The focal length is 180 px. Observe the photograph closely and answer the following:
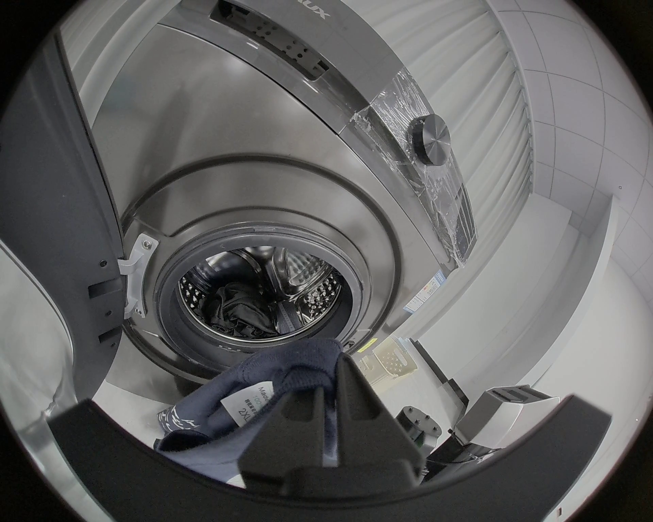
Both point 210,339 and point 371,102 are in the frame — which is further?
point 210,339

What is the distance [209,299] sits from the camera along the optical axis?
0.40 meters

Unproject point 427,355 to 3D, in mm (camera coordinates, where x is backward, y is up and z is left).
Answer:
(-2029, -1305, -1379)

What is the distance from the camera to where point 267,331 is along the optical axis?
412 millimetres

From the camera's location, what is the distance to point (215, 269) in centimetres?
47.8

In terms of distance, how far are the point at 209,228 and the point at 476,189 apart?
157.6 centimetres

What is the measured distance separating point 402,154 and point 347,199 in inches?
3.04

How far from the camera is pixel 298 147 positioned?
0.441ft

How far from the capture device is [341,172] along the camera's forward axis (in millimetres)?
158

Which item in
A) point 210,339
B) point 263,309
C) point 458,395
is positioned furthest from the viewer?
point 458,395

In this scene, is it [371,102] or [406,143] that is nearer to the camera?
[371,102]

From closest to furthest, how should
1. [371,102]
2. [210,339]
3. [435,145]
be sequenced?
1. [371,102]
2. [435,145]
3. [210,339]

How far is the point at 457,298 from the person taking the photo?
2.01 metres

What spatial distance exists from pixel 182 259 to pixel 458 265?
45.5 centimetres

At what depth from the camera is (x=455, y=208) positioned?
23.3 centimetres

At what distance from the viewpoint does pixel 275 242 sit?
0.584 ft

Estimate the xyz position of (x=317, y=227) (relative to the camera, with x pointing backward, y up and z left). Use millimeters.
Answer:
(-194, 37, 10)

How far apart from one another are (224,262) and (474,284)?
106.73 inches

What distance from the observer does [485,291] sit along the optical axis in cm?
178.7

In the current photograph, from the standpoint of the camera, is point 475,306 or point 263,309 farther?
point 475,306

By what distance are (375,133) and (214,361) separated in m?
0.41

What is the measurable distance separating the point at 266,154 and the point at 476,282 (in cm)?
274.1

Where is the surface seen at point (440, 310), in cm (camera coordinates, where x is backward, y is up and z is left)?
(-205.9, -67.8, -152.1)
